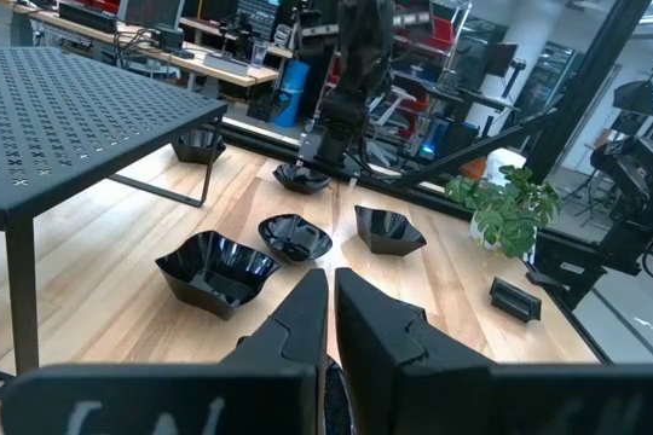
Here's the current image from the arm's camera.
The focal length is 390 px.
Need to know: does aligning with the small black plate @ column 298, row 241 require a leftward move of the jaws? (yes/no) Yes
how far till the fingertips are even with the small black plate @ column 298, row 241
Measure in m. 0.311
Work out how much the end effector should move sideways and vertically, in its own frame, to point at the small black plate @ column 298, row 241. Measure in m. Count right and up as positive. -0.010, -0.117
